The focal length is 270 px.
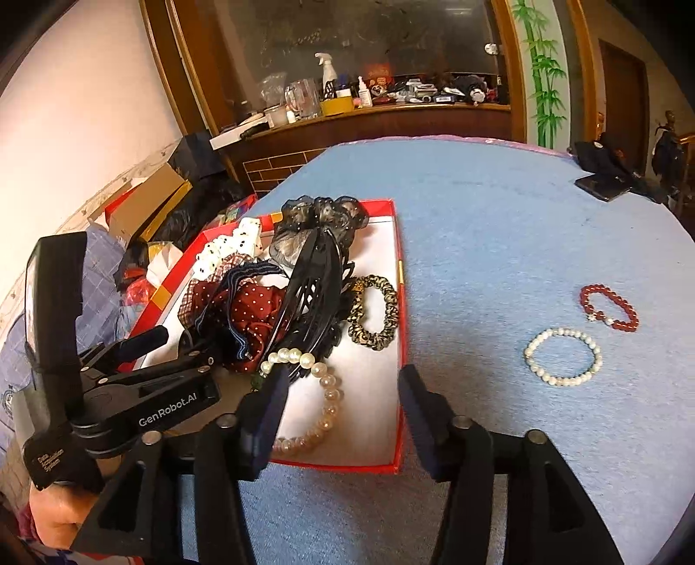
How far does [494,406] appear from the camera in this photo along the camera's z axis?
0.446 ft

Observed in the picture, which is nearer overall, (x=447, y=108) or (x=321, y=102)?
(x=447, y=108)

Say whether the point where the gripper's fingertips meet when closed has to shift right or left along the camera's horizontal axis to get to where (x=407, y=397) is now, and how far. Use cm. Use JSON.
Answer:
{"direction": "right", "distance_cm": 2.4}

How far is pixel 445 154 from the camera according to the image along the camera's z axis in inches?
17.65

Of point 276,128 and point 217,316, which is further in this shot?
point 276,128

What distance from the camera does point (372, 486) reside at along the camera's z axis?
122 mm

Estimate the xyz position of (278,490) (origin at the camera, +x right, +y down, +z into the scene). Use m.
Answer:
(-0.039, 0.115, 0.129)

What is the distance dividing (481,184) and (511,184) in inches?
1.98

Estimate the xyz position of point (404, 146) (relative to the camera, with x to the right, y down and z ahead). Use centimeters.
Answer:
(14.0, -34.6, 51.8)

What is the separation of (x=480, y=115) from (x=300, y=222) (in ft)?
2.266

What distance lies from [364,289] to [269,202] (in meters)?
0.313

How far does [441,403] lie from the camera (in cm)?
8.6

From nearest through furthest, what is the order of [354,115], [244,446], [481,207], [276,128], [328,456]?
1. [244,446]
2. [328,456]
3. [481,207]
4. [354,115]
5. [276,128]

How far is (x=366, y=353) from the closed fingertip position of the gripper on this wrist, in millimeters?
57

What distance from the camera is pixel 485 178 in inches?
13.59

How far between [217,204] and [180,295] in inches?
36.54

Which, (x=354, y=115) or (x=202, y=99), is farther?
(x=202, y=99)

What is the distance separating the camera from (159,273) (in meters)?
0.725

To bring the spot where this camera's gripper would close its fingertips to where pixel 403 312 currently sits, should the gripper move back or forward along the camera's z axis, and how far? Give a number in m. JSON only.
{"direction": "forward", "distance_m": 0.043}

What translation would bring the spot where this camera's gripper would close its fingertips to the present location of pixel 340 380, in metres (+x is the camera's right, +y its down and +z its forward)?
(-0.003, 0.018, 0.046)

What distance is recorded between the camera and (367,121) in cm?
69.0

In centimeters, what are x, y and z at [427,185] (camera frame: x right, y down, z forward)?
(12.6, -17.0, 35.7)

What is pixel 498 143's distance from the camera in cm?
46.3

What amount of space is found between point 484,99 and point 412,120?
0.235 meters

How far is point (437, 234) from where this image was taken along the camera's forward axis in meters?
0.268

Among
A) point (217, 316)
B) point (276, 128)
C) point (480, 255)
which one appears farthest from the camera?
point (276, 128)

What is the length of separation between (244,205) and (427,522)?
3.786ft
